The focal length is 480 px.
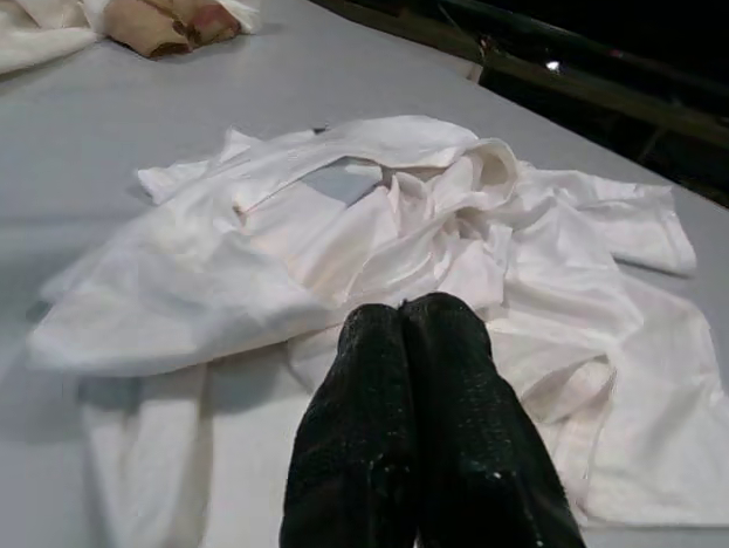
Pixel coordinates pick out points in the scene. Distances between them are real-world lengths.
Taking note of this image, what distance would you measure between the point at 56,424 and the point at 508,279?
8.99 inches

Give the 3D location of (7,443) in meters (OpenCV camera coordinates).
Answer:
(-0.115, 0.054, 0.152)

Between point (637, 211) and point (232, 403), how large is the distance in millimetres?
372

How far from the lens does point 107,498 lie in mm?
143

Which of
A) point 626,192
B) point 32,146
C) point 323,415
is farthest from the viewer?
point 626,192

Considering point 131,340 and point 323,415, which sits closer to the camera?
point 323,415

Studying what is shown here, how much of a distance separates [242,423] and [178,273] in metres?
0.061

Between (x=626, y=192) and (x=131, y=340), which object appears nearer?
(x=131, y=340)

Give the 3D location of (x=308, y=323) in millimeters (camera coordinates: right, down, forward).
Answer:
(-22, 19, 185)

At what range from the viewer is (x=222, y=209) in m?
0.237

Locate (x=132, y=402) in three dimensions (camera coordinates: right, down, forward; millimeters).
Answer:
(-81, 45, 164)

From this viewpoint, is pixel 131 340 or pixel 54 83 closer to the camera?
pixel 131 340

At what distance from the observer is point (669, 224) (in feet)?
1.297

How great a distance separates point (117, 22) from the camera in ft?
1.350

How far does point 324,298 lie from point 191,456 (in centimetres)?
8.3

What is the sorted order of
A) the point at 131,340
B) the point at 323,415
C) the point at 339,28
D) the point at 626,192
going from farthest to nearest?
the point at 339,28 > the point at 626,192 > the point at 131,340 > the point at 323,415

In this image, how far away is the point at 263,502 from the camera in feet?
0.485

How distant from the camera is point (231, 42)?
52.3 centimetres

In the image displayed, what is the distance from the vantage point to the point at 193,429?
15.9cm

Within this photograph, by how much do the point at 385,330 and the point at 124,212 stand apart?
22.8 centimetres

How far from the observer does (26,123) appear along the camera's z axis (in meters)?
0.300

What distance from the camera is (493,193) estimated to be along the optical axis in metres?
0.301
